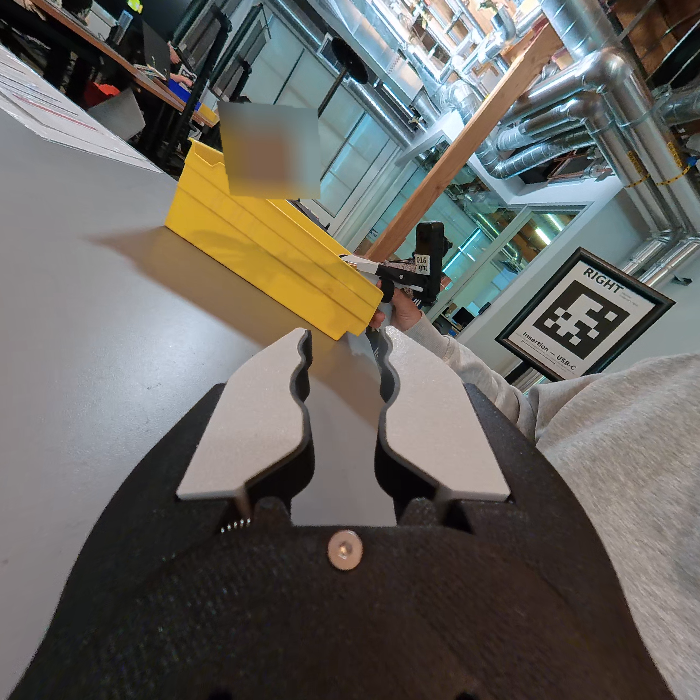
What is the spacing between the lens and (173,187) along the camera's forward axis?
49.6cm

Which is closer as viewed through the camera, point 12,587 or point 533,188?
point 12,587

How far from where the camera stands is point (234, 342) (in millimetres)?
265

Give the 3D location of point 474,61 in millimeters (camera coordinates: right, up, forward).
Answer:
(1239, 2869, 2923)

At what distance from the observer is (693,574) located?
0.20m

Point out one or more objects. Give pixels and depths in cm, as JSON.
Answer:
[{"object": "framed marker sign", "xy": [583, 318], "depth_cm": 76.9}, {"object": "grey table", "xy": [95, 341], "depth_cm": 17.0}]

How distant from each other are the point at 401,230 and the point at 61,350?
288.8cm

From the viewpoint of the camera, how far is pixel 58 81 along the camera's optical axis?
207.8cm

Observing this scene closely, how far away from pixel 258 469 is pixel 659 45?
3.97m

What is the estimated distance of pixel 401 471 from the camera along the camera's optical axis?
0.225 ft

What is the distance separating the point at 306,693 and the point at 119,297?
251mm

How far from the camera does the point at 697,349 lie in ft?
6.70

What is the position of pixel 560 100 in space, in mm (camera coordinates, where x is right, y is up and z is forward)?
(1591, 1888, 2222)

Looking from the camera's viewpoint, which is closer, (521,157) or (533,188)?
(521,157)

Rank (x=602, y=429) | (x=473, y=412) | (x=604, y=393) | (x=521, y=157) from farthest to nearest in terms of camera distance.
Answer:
(x=521, y=157) > (x=604, y=393) > (x=602, y=429) > (x=473, y=412)

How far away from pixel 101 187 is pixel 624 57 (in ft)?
9.15

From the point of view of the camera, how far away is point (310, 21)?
4.68 metres

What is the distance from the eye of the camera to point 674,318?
7.455ft
